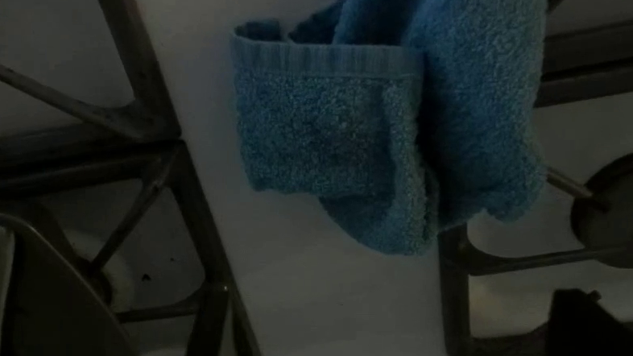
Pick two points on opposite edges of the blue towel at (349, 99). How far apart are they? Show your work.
Real size ≈ 14.1 cm
Opposite edges: (237, 99), (534, 99)
Apparent size = 534 - 237 = 297 px
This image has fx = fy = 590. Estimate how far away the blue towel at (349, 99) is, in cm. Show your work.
Depth = focal length × real size / apparent size = 590 × 14.1 / 297 = 28.0 cm
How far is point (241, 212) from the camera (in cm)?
38.5
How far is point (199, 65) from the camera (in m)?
0.324
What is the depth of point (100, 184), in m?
0.368
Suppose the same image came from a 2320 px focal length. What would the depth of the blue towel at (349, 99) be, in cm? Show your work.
Depth = focal length × real size / apparent size = 2320 × 14.1 / 297 = 110.1 cm
